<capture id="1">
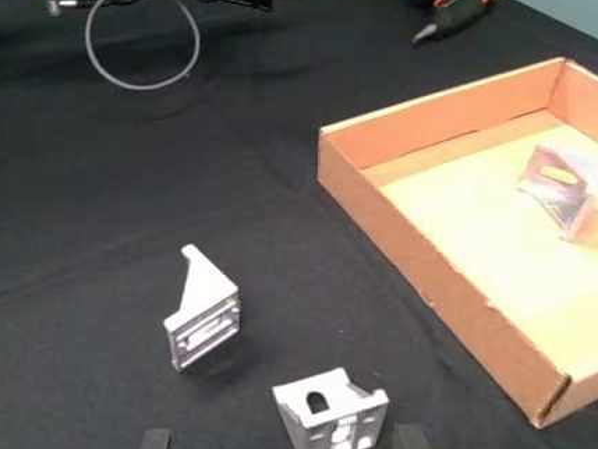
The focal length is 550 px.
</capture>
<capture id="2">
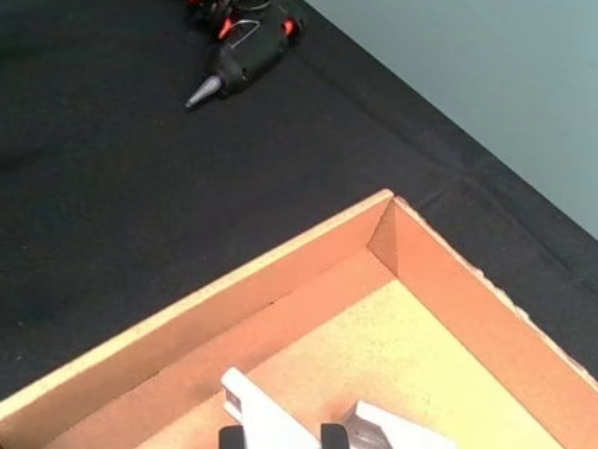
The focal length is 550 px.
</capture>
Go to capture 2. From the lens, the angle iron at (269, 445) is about 15 cm away.
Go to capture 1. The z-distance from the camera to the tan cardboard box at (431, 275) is 29 cm.
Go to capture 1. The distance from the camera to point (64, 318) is 28 cm.
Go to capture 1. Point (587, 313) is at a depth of 30 cm.
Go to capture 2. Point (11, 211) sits 26 cm from the camera.
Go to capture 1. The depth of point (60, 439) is 23 cm.
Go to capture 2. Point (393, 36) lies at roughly 74 cm from the camera.
